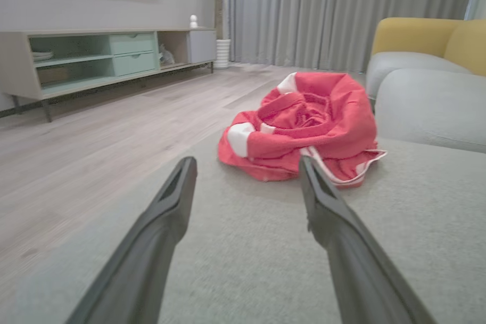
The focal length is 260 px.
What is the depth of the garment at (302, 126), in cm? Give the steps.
Actual size ~ 19.0 cm
Opposite edges: (232, 121), (376, 133)
Size in the image = sqrt((376 - 232)**2 + (133 - 121)**2) = 144 px
Distance from the camera = focal length * actual size / size in the image = 260 * 19.0 / 144 = 34.3 cm
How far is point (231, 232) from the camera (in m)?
0.253
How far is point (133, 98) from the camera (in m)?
2.011
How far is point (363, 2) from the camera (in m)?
3.135
